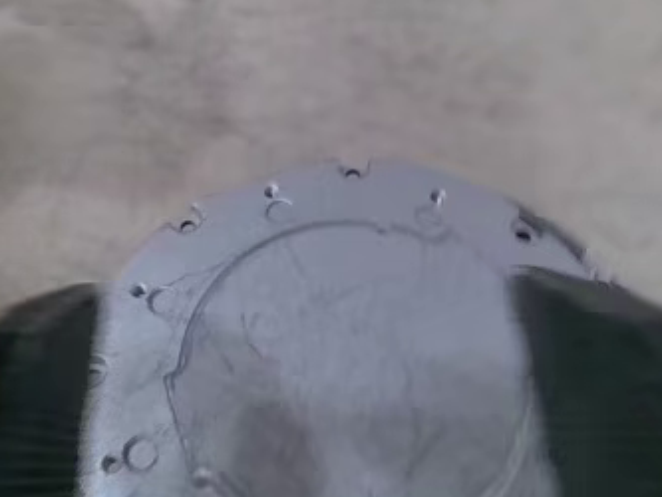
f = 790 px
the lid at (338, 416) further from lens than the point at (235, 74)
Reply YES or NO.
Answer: NO.
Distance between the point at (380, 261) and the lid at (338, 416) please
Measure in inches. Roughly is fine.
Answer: 1
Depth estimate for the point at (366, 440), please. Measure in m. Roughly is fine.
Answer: 0.12
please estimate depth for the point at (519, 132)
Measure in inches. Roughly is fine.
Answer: 8
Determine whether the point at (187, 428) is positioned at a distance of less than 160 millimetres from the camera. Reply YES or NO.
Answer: YES.
